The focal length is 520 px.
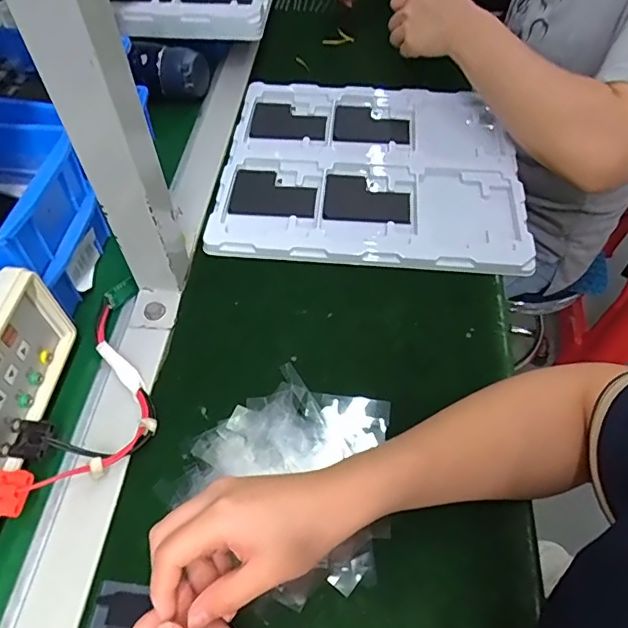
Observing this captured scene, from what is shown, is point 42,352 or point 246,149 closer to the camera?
point 42,352

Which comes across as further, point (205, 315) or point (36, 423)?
point (205, 315)

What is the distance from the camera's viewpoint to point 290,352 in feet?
1.453

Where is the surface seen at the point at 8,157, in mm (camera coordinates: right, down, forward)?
(-265, -136, 448)

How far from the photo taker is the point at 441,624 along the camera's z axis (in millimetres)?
331

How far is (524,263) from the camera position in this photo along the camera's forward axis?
1.571 ft

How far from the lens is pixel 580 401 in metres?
0.338

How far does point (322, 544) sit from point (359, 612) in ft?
0.275

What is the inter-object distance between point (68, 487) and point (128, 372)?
0.316 feet

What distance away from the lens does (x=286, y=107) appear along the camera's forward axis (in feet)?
2.037

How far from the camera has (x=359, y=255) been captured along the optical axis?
19.17 inches

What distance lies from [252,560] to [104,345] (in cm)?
23.4

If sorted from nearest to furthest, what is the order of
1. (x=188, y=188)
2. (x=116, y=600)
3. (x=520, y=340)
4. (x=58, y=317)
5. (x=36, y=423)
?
1. (x=116, y=600)
2. (x=36, y=423)
3. (x=58, y=317)
4. (x=188, y=188)
5. (x=520, y=340)

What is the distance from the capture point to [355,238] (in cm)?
49.9

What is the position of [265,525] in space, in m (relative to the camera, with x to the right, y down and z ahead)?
(-0.027, 0.115, 0.281)

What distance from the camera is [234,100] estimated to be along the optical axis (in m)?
0.630

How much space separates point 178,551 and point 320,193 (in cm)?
37.4

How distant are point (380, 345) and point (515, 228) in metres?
0.182

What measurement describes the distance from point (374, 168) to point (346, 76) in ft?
1.377

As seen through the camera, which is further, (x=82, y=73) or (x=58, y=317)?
(x=58, y=317)

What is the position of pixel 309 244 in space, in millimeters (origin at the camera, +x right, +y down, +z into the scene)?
(-4, -66, 491)

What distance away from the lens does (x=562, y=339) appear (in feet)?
3.934

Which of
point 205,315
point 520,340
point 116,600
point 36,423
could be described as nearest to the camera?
point 116,600
